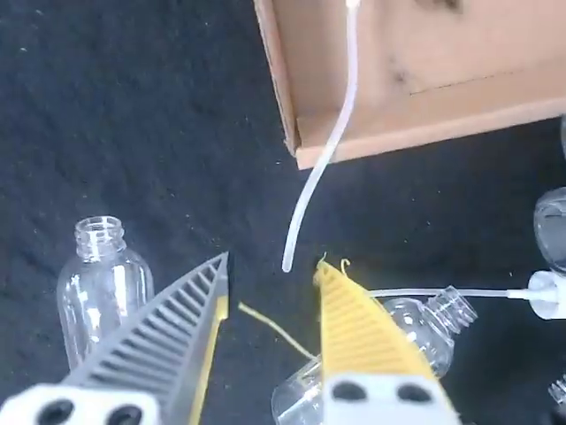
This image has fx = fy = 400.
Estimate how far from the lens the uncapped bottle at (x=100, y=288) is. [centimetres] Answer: 17.2 cm
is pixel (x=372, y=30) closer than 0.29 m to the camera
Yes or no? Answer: Yes
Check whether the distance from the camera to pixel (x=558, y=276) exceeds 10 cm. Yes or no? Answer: Yes
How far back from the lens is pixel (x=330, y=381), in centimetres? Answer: 7.9 cm
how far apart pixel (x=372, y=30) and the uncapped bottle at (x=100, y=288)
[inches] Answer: 6.1 in
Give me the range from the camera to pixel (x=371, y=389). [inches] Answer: 3.0 in
